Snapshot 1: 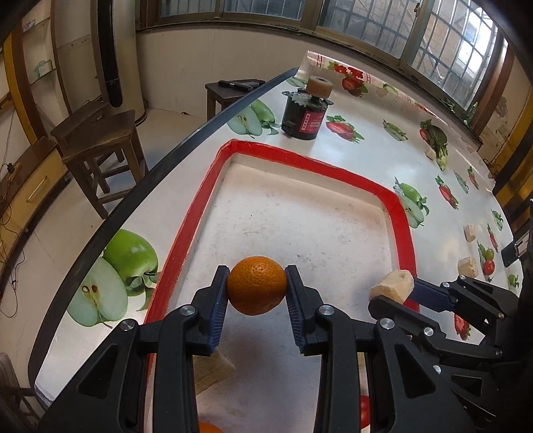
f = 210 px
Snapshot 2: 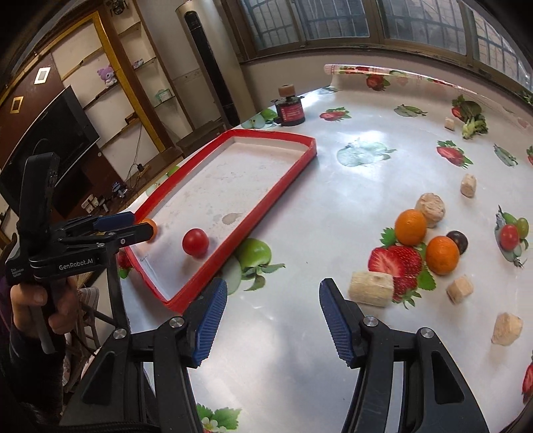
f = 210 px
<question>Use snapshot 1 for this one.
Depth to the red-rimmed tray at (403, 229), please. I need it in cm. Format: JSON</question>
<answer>{"value_cm": 17.9}</answer>
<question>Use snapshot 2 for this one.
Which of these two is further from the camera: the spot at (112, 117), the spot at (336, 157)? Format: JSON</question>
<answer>{"value": "spot at (112, 117)"}</answer>
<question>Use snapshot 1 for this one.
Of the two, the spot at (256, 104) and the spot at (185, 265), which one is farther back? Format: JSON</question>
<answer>{"value": "spot at (256, 104)"}</answer>
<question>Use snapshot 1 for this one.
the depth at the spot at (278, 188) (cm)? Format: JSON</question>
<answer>{"value_cm": 20.5}</answer>
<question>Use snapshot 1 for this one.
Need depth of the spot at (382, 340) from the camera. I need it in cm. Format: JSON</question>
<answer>{"value_cm": 5.4}</answer>
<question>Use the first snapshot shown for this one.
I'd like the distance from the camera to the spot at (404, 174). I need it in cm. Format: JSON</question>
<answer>{"value_cm": 27.8}</answer>
